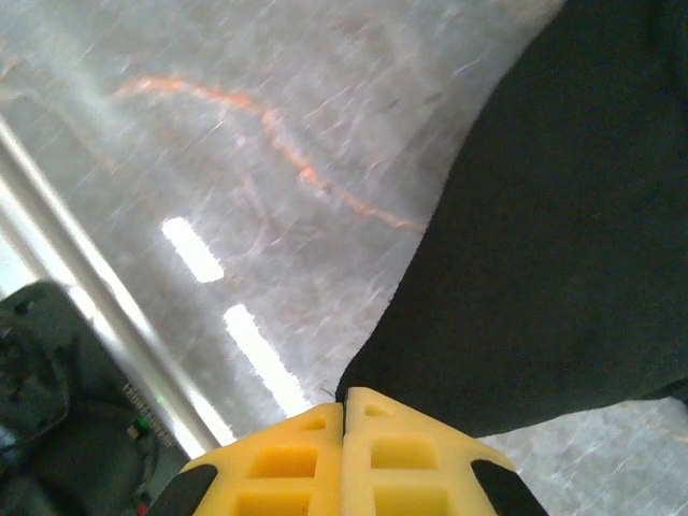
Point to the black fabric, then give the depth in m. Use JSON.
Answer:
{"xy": [559, 238], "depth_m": 0.226}

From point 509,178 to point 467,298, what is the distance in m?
0.068

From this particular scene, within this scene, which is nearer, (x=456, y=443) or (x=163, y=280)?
(x=456, y=443)

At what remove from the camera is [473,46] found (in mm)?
214

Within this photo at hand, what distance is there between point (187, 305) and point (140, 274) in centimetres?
3.1

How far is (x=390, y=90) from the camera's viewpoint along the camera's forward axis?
0.713ft

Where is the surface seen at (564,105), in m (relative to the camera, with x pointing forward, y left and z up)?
(0.214, -0.115, 0.078)

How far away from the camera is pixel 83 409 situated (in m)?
0.229

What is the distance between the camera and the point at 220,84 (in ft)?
0.710

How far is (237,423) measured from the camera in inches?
9.87

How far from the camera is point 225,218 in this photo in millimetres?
229

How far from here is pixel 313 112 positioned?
219 millimetres

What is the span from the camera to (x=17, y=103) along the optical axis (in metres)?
0.218

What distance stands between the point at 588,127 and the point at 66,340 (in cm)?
30.1

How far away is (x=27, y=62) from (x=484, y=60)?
234 millimetres

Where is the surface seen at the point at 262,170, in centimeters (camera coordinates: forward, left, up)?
(22.4, 4.0, 4.7)

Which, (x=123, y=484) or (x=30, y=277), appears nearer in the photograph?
(x=123, y=484)
